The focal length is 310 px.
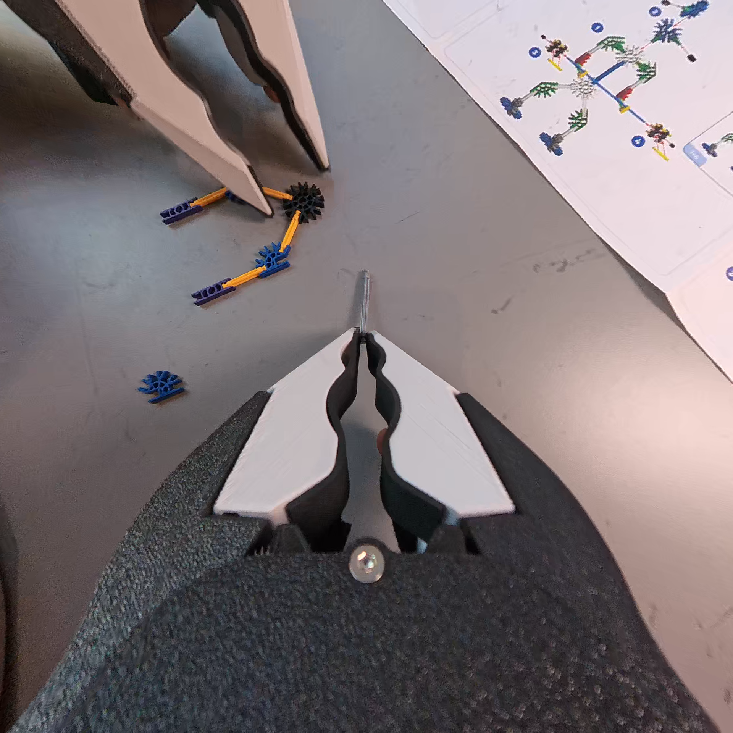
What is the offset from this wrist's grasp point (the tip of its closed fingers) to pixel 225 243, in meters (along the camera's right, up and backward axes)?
(-0.079, 0.055, -0.020)

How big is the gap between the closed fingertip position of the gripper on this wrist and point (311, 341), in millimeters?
31

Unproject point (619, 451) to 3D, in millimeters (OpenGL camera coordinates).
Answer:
(120, -40, -146)

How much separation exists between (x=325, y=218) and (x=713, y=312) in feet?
0.66

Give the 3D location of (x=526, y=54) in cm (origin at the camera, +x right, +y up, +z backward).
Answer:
(9.2, 18.0, -17.7)

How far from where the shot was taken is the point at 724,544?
0.14 m

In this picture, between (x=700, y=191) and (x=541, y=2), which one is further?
(x=541, y=2)

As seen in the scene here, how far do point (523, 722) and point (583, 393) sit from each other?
5.75 inches

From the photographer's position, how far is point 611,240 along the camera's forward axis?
159 mm

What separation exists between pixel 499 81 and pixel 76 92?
256mm

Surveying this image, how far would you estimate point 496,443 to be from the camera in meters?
0.08

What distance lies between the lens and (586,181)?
16.5cm

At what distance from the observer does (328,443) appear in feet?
0.26

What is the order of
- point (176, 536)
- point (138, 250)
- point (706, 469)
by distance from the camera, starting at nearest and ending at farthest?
1. point (176, 536)
2. point (706, 469)
3. point (138, 250)

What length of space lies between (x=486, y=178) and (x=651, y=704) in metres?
0.20

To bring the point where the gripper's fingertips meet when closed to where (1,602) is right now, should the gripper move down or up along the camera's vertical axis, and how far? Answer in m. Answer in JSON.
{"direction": "down", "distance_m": 0.130}

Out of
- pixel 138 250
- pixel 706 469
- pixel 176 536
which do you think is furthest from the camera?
pixel 138 250

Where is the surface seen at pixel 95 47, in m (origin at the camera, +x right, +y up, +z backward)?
(-0.097, 0.114, -0.110)

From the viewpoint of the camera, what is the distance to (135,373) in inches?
6.50

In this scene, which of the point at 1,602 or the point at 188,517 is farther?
the point at 1,602

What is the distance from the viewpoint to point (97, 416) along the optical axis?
0.535 ft

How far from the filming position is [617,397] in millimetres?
149

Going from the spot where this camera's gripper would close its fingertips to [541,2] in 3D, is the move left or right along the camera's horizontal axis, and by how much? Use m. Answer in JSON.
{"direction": "right", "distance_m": 0.103}

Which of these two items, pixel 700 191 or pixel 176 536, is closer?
pixel 176 536

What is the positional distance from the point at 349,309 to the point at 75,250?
0.534ft

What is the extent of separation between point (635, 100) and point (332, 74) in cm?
17.1

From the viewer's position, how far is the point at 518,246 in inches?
6.41
